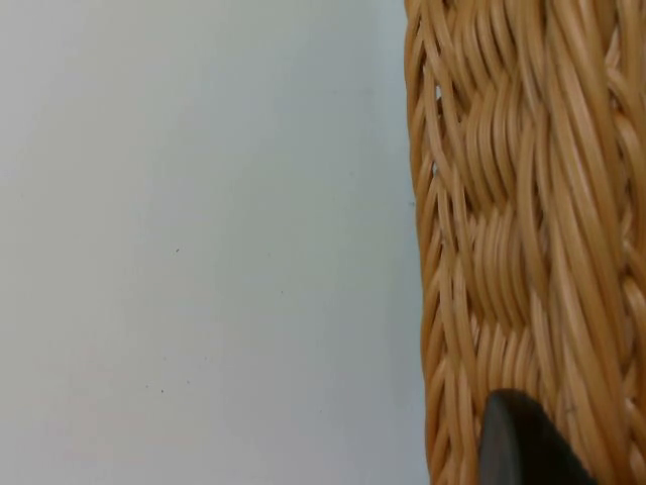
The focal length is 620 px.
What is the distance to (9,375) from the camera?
0.24 meters

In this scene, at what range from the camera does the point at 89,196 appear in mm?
265

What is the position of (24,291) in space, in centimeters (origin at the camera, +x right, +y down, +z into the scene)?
(-11.9, 1.5, 24.5)

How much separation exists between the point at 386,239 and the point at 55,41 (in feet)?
0.61

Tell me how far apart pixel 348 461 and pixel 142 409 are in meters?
0.10

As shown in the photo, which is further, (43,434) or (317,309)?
(317,309)

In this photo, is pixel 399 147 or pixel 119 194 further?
pixel 399 147

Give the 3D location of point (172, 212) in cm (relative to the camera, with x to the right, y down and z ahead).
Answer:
(-7.1, -1.8, 28.2)

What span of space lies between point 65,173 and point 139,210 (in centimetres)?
3.3

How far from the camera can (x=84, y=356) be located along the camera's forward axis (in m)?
0.25

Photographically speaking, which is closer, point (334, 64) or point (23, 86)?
point (23, 86)

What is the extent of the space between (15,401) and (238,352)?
0.09m

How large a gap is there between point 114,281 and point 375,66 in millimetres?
199

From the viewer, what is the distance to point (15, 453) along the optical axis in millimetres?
232

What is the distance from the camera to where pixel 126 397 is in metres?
0.26

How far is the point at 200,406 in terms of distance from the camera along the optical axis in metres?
0.27

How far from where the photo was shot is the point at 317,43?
1.136 feet

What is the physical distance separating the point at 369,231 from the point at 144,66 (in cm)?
14.1

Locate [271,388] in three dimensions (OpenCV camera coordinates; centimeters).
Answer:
(-2.6, 6.3, 29.0)

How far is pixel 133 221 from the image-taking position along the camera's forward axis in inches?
10.74

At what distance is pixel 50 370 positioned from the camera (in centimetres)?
24.4
